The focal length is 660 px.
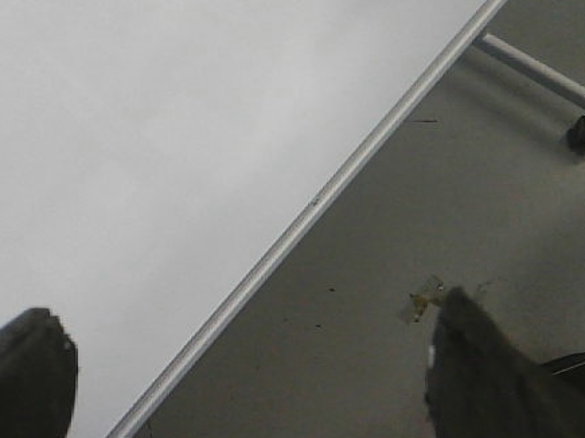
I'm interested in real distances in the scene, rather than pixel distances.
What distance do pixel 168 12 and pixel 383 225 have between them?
879mm

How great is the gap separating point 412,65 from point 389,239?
0.700 meters

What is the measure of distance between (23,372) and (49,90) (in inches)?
10.66

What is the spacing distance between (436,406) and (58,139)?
281mm

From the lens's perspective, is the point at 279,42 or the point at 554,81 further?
the point at 554,81

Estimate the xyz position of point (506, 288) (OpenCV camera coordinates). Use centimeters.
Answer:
(36.4, 11.8, 115.9)

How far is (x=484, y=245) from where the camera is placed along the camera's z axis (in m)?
1.187

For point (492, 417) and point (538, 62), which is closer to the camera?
point (492, 417)

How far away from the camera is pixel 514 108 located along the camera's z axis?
1.285m

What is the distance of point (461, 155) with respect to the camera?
4.107ft

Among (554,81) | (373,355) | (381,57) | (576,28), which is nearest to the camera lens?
(381,57)

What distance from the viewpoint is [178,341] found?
45.0 centimetres

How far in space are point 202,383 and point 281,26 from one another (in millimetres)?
817

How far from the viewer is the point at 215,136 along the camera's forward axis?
0.414 meters

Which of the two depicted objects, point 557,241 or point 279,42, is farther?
point 557,241

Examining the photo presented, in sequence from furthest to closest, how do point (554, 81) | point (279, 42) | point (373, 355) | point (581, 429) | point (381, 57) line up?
point (554, 81)
point (373, 355)
point (381, 57)
point (279, 42)
point (581, 429)

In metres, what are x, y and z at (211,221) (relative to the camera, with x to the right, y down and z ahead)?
(-0.054, 0.001, 0.435)

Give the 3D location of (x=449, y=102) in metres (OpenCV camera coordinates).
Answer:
(0.303, -0.225, 1.295)

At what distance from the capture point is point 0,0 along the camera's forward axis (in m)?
0.305

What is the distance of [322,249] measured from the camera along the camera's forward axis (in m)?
1.191

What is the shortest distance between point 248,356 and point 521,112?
68.7 centimetres

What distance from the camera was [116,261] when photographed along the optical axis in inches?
15.54

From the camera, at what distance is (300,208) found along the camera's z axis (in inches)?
19.25
